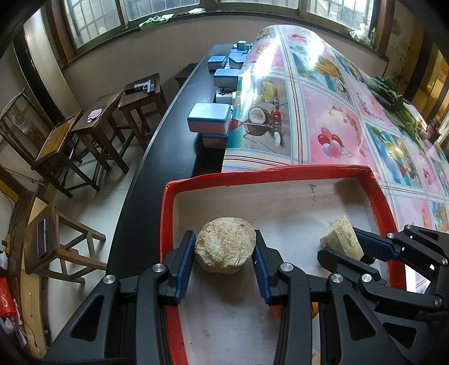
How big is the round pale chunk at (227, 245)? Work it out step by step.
Real size ≈ 3.6 cm
Endpoints: (195, 245), (254, 245)
Size in pixels = 254 - 195 = 59 px
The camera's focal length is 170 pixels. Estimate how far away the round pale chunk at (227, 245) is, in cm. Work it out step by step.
Distance from the camera = focal length · real size / size in pixels = 170 · 3.6 / 59 = 10.4 cm
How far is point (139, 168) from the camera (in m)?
0.18
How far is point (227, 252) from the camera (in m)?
0.10
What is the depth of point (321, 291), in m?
0.06
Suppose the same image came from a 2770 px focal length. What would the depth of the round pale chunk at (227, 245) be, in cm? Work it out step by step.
Distance from the camera = focal length · real size / size in pixels = 2770 · 3.6 / 59 = 169.0 cm
